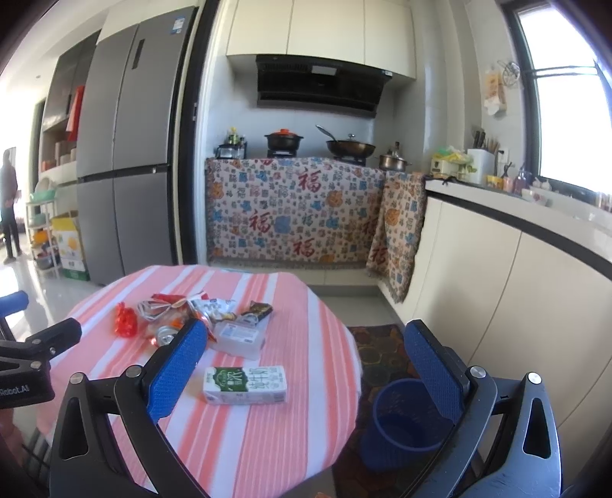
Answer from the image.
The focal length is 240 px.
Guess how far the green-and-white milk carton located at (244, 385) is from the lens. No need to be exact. 11 inches
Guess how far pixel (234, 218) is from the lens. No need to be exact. 46 inches
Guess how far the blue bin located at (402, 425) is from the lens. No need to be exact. 24 inches
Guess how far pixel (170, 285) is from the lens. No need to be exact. 21 inches
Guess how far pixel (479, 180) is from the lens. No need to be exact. 37 inches
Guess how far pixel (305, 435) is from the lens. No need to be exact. 9 inches
